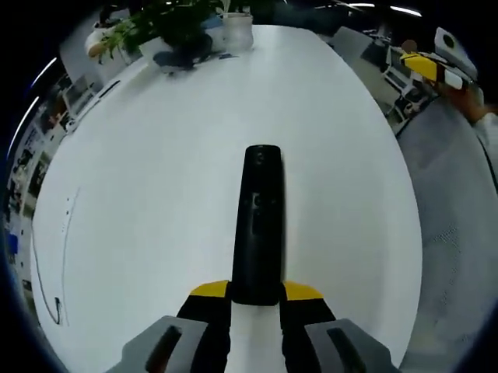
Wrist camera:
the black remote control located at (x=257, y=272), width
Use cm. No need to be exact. That'd be about 4 centimeters.
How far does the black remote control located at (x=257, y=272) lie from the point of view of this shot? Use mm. It's roughly 110 millimeters from the lens.
